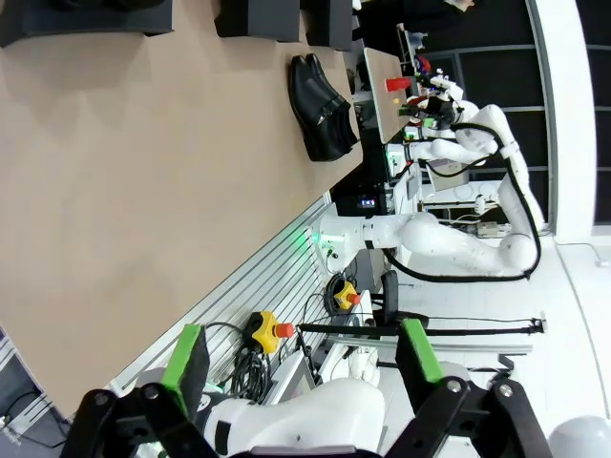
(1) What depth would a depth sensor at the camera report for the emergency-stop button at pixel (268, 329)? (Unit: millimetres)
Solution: I'd say 791 millimetres.
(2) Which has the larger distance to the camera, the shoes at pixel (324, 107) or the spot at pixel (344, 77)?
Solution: That's the spot at pixel (344, 77).
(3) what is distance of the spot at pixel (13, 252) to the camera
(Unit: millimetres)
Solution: Close to 259 millimetres.
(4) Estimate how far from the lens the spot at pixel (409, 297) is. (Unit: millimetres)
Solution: It's 3966 millimetres away.
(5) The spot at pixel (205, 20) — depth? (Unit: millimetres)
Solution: Roughly 510 millimetres from the viewpoint.
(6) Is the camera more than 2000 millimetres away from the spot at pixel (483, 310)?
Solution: Yes.
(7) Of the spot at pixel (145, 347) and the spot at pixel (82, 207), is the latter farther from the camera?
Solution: No.
